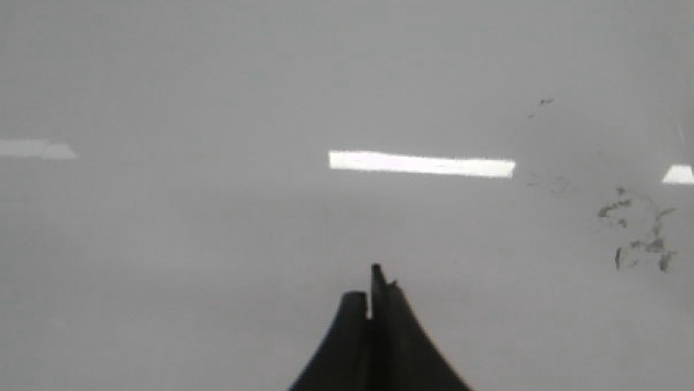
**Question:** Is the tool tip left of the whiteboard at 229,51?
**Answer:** no

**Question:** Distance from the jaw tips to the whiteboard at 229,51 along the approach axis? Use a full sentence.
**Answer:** The gripper's remaining advance to be level with the whiteboard at 229,51 is 30 centimetres.

